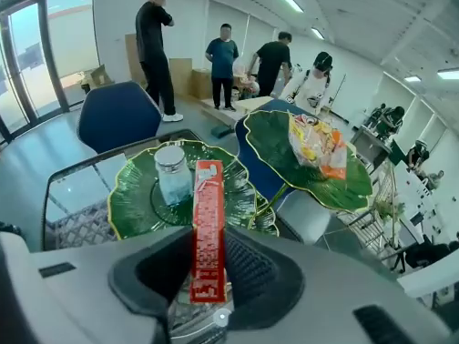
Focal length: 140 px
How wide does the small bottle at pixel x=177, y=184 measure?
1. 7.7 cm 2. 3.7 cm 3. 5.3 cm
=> 2.
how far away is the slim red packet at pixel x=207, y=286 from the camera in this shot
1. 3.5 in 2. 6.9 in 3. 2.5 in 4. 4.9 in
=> 1.
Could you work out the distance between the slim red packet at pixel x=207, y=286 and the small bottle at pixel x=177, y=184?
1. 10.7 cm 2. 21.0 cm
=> 1.
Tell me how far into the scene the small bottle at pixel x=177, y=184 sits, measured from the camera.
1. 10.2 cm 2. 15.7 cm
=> 2.
